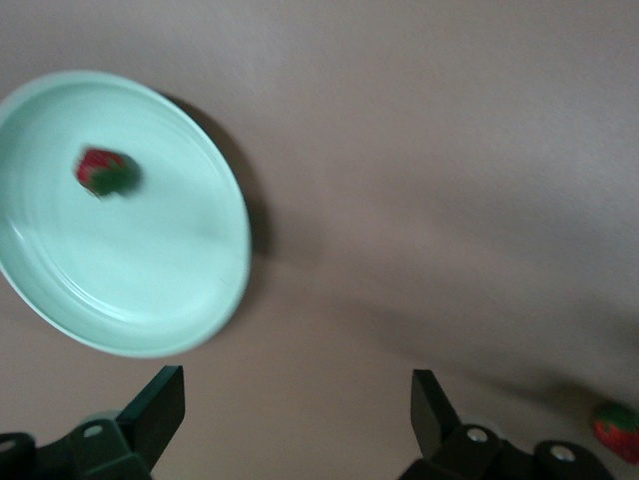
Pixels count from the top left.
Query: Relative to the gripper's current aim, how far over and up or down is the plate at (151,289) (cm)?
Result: 12.2cm left / 1.6cm up
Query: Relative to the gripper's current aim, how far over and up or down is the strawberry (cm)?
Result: 21.9cm right / 7.9cm down
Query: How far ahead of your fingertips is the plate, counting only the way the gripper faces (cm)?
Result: 13.5cm
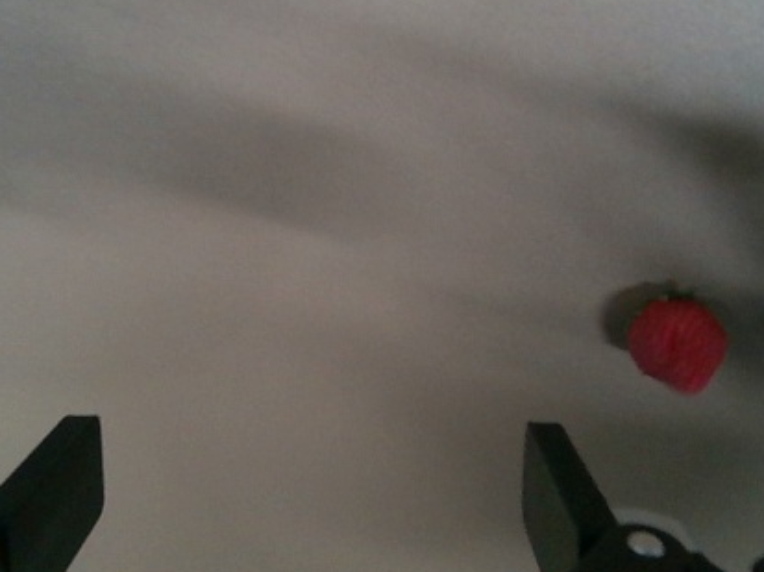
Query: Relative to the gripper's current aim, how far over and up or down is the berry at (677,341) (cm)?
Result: 12.0cm right / 0.4cm up
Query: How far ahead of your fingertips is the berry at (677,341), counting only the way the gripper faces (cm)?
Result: 8.2cm
